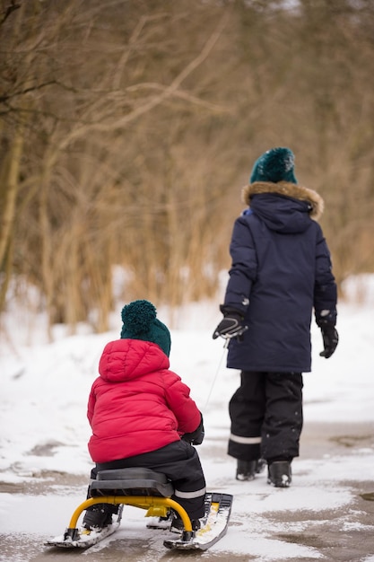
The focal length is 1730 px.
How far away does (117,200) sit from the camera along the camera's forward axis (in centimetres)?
2477

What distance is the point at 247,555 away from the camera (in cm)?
676

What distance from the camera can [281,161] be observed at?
10.3m

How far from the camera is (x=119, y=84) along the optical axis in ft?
61.6

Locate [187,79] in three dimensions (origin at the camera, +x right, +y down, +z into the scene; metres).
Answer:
(0.01, -2.85, 24.45)

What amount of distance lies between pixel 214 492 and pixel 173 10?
10.3 meters

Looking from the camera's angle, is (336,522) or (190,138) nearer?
(336,522)

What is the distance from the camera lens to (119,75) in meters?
16.7

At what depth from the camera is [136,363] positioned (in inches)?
281

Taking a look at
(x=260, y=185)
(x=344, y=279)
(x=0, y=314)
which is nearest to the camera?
(x=260, y=185)

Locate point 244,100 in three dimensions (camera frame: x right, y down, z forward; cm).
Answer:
(88, -275, 2637)

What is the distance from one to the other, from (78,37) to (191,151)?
12.0m

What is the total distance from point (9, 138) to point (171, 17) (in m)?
2.60

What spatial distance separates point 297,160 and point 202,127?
12.7ft

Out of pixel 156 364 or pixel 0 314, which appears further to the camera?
pixel 0 314

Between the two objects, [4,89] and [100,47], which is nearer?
[4,89]

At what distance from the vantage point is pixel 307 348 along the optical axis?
32.6 ft

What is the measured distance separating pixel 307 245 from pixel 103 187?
12958 millimetres

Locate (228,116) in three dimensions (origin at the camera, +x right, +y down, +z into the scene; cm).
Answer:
(68, -270, 2828)

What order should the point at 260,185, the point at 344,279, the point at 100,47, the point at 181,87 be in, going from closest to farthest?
the point at 260,185, the point at 100,47, the point at 181,87, the point at 344,279

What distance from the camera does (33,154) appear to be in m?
18.0

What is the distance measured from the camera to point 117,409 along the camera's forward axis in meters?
7.11

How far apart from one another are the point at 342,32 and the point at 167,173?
19.7ft
